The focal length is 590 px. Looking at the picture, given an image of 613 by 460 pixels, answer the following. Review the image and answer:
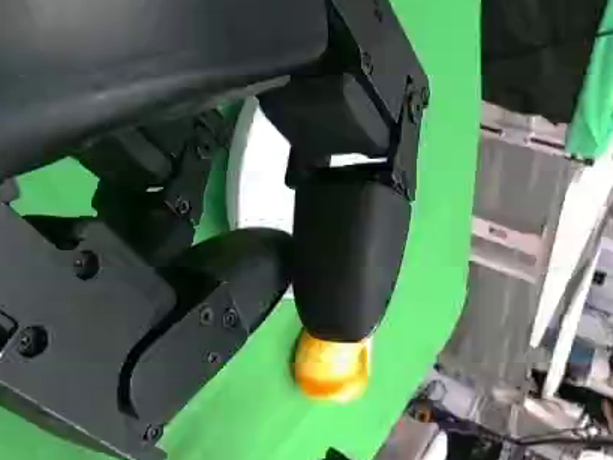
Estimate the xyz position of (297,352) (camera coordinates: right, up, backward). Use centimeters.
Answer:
(-0.7, -10.2, -49.1)

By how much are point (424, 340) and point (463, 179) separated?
230mm

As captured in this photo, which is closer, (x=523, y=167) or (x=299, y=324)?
(x=299, y=324)

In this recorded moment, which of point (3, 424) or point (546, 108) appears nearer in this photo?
point (3, 424)

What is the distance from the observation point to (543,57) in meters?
1.05

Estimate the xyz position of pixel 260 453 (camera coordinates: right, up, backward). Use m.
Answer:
(-0.038, -0.186, -0.495)

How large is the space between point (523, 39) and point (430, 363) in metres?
0.62

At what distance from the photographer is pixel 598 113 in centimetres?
105.9

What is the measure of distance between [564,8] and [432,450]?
173.9 centimetres

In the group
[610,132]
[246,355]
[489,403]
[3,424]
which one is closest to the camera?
[3,424]

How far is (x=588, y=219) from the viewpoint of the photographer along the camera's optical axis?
1.56 m

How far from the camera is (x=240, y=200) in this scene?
33.4 centimetres

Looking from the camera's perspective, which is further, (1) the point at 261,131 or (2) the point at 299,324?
(2) the point at 299,324

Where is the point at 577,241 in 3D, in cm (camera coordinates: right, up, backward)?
(73.8, -3.3, -156.9)

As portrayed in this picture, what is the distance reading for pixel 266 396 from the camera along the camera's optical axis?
1.556 feet

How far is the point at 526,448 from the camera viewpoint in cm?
267.9

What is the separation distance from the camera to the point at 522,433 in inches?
105.00

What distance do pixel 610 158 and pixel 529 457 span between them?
1.96 meters

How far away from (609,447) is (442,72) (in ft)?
7.80

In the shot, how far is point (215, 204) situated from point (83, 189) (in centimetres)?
9.0

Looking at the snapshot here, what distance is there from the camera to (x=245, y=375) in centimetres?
43.8

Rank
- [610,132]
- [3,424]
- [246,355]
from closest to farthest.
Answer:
[3,424]
[246,355]
[610,132]

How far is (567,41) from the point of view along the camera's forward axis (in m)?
1.01
